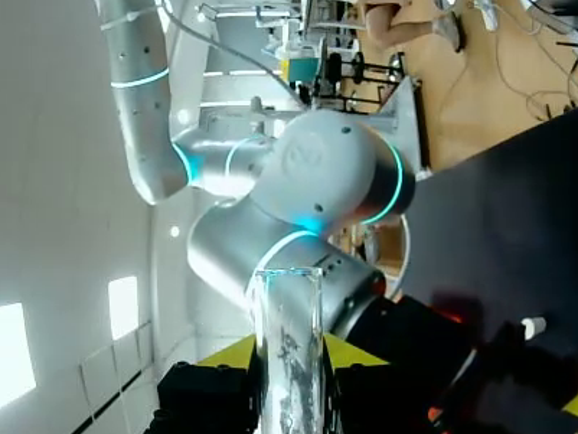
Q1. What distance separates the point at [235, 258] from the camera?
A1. 0.28 metres

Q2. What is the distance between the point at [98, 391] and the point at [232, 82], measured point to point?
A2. 5.33 metres

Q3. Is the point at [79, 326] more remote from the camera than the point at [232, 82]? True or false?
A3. False

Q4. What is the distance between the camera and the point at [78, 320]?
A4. 1.96 metres

